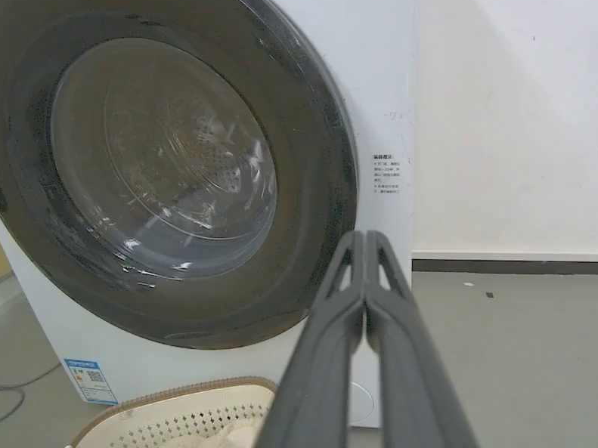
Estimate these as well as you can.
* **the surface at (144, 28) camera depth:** 39.6 cm
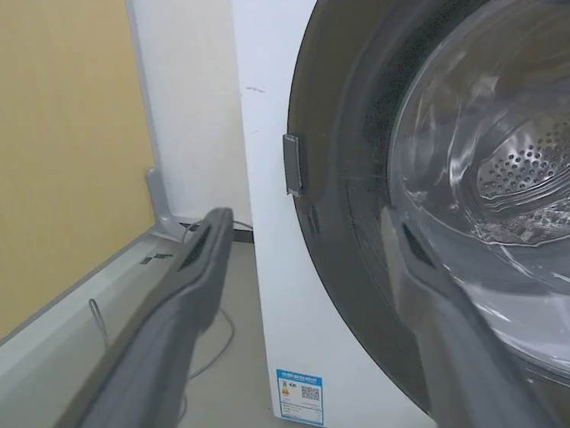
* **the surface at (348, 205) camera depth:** 37.3 cm
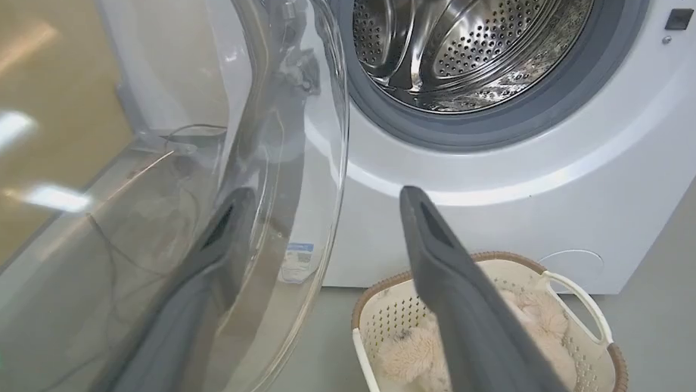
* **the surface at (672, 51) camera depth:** 39.6 cm
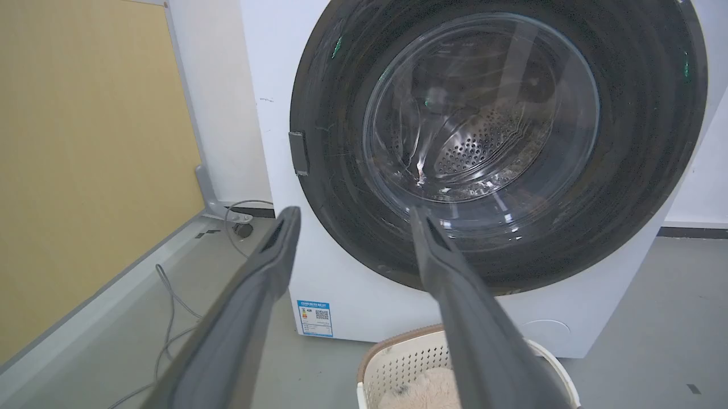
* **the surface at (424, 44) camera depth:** 33.9 cm
